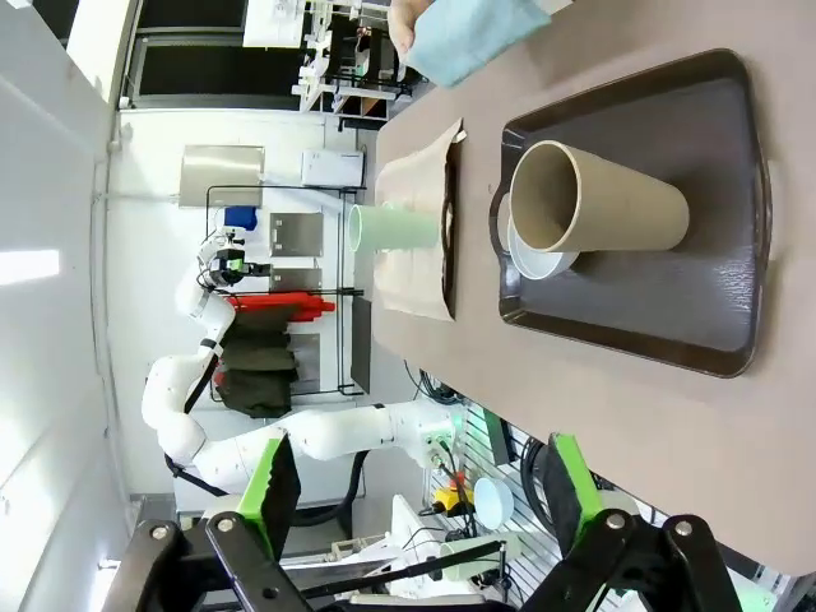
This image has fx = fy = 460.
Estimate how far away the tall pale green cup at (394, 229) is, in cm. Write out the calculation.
True size ≈ 8.0 cm
Endpoints: (393, 205), (395, 248)
Size in the image = √((395 - 393)² + (248 - 205)²) = 43 px
Distance from the camera = focal length × true size / size in the image = 460 × 8.0 / 43 = 85.6 cm
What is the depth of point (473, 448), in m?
1.063
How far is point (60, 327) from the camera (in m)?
2.778
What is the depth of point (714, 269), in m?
0.354
